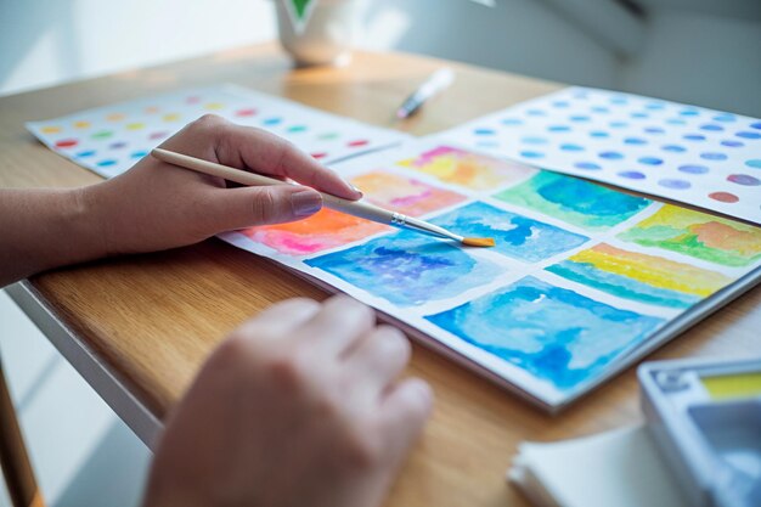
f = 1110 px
Q: Grasp planning: width of the paintbrush seen at (326,197) (millimetres)? Roughly is fine. Write numbers in words.
A: Seven millimetres
Q: I'd like the real length of the paintbrush seen at (326,197), please. Give it in millimetres. Roughly is fine. Write numbers in words.
A: One hundred eighty-eight millimetres
Q: What is the true 3D distance from the watercolor paper seen at (173,111) to the paintbrush seen at (326,197) (millimetres)? Roughly is fine. Write numbers in words.
A: Two hundred eighty-five millimetres
Q: Figure out the length of the watercolor paper seen at (173,111). Give it in millimetres. Roughly is fine. Write numbers in words.
A: Two hundred seventy millimetres
Q: In terms of depth, which comes first from the camera: the paintbrush seen at (326,197) or the watercolor paper seen at (173,111)?
A: The paintbrush
